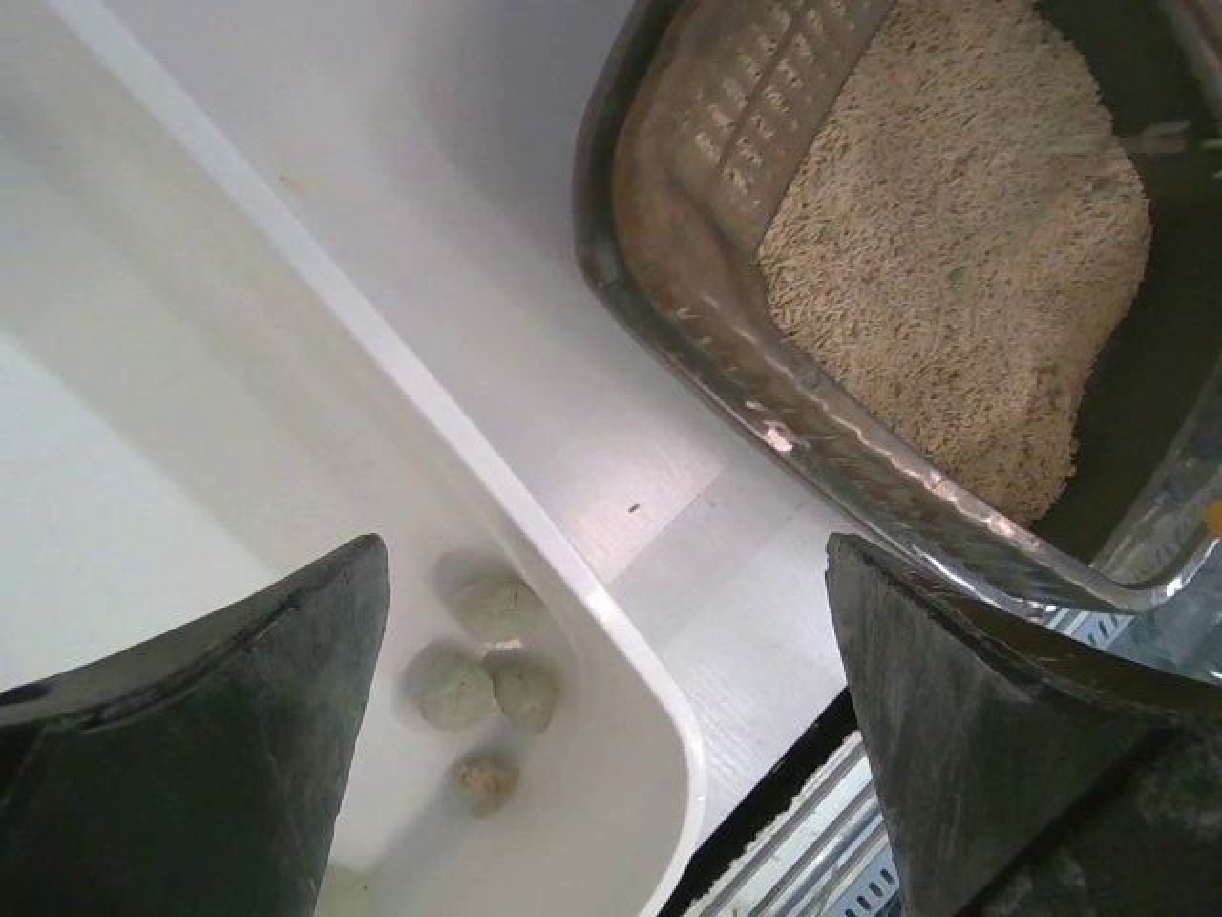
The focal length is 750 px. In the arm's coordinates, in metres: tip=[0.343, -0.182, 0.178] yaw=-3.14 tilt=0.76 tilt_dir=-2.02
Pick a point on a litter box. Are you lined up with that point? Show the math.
Litter box: pixel (676, 214)
Spot straight below the gripper: (512, 476)
Gap right in the image ≈ 0.058 m
Gap up in the image ≈ 0.076 m
Image right, in the arm's axes = (cos(yaw), sin(yaw)) = (cos(-3.14), sin(-3.14)) = (-1.000, -0.002)
Image up, in the arm's axes = (-sin(yaw), cos(yaw)) = (0.002, -1.000)
Move = gap right × image right + gap up × image up = 0.058 × (-1.000, -0.002) + 0.076 × (0.002, -1.000) = (-0.058, -0.076) m
Goal = tip + move = (0.343, -0.182) + (-0.058, -0.076) = (0.285, -0.258) m
Length of the move = √((-0.058)² + (-0.076)²) = 0.096 m
Lined up (within 0.02 m)? 0.096 ≥ 0.02, so no
